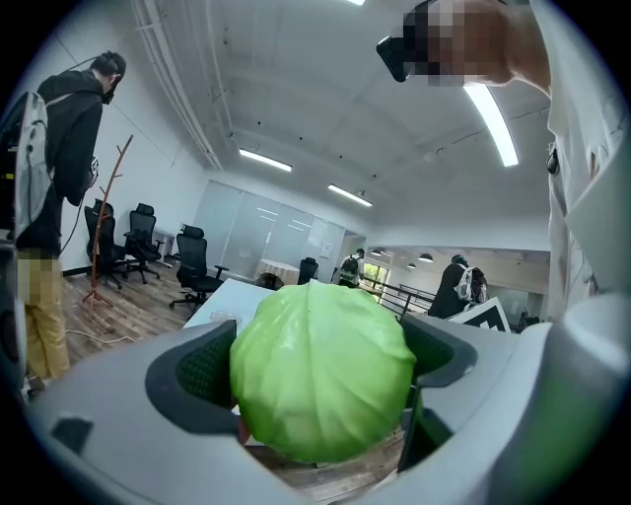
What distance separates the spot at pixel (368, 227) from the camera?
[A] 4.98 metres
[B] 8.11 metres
A
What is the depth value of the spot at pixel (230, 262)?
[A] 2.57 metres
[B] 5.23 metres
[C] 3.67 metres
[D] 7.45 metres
C
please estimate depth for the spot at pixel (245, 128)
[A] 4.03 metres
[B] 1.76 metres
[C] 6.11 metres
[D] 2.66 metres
D
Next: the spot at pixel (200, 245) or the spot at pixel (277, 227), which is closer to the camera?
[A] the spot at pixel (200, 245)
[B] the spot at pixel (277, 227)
A
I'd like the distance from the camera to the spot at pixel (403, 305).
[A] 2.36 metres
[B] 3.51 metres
B
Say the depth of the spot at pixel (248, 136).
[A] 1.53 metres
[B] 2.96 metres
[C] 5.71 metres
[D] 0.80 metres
B
